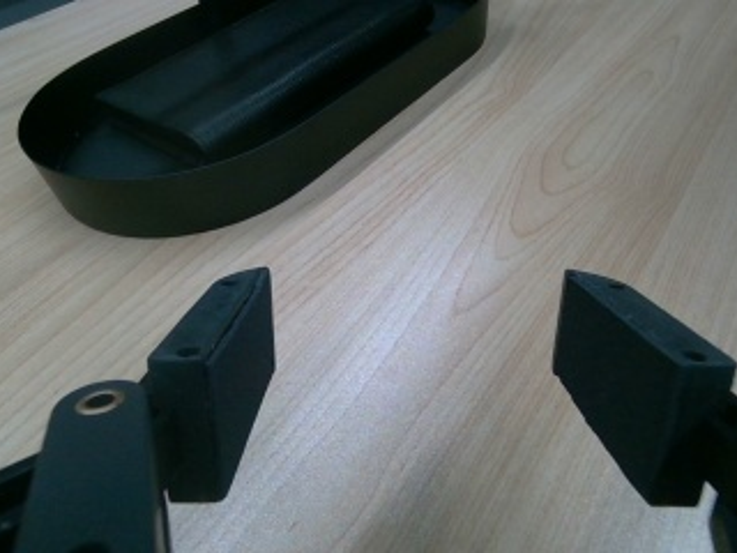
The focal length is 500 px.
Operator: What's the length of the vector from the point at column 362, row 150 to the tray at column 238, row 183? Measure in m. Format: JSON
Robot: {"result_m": 0.069}
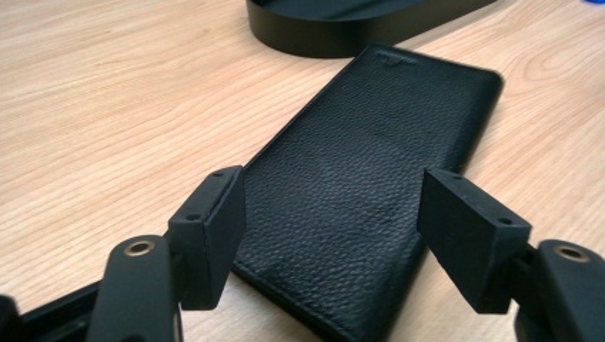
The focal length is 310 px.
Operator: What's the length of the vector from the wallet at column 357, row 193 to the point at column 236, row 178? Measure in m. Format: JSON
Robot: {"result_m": 0.066}
